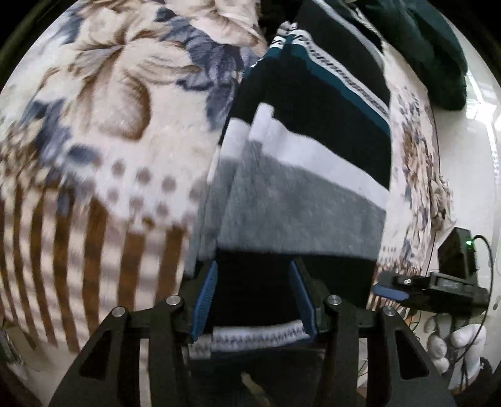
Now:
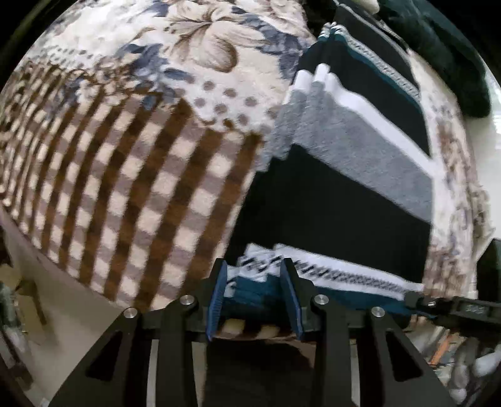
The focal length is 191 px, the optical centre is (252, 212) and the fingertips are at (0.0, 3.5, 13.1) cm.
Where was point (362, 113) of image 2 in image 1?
[310, 164]
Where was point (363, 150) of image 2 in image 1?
[305, 212]
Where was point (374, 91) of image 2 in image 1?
[332, 125]
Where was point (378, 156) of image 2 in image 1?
[323, 212]
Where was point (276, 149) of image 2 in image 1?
[201, 250]
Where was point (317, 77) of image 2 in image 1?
[255, 132]
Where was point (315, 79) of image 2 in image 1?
[251, 135]
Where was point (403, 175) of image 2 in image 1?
[351, 221]
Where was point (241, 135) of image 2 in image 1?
[164, 231]
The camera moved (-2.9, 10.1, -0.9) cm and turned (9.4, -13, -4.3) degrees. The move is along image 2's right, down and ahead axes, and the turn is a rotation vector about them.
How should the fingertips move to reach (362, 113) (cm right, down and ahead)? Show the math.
In image 1: (310, 164)
Lens distortion: too large to triangulate
Depth ≈ 17.3 cm
Right of the camera ≈ 12.7 cm
Down from the camera ≈ -11.5 cm
Offset = (right, down, depth) - fingertips = (12.7, -11.5, 17.3) - (0.0, 3.5, 13.1) = (12.7, -15.0, 4.2) cm
Between the fingers? no
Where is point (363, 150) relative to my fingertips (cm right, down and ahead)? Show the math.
In image 1: (305, 212)
Lens distortion: too large to triangulate
Depth ≈ 17.2 cm
Right of the camera ≈ 11.8 cm
Down from the camera ≈ -6.7 cm
Offset = (right, down, depth) - fingertips = (11.8, -6.7, 17.2) - (0.0, 3.5, 13.1) = (11.8, -10.2, 4.1) cm
Between the fingers? no
